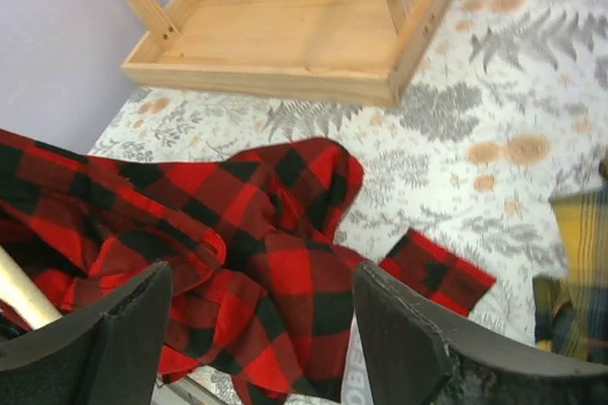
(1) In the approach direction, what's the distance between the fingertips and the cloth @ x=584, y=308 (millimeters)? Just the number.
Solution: 74
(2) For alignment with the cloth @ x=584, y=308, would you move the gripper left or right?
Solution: right
